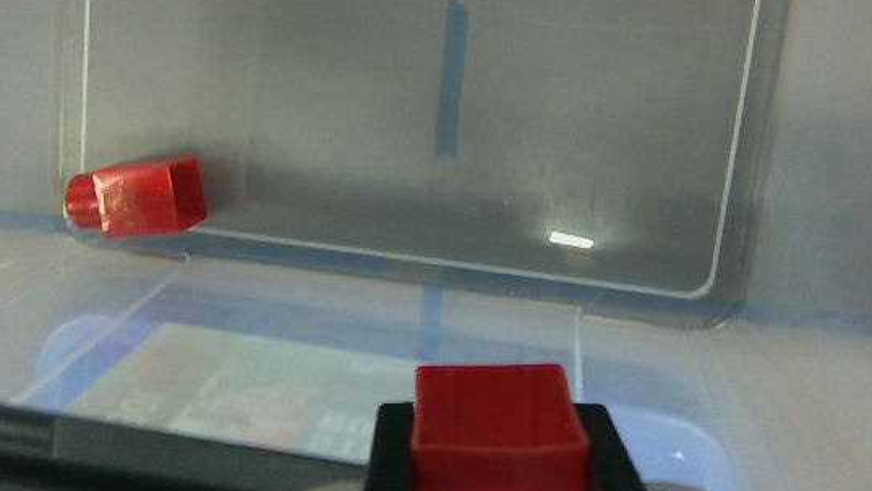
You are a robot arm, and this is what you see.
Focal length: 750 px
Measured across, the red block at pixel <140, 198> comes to 3.2 centimetres.
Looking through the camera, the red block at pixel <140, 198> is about 32.9 centimetres away.
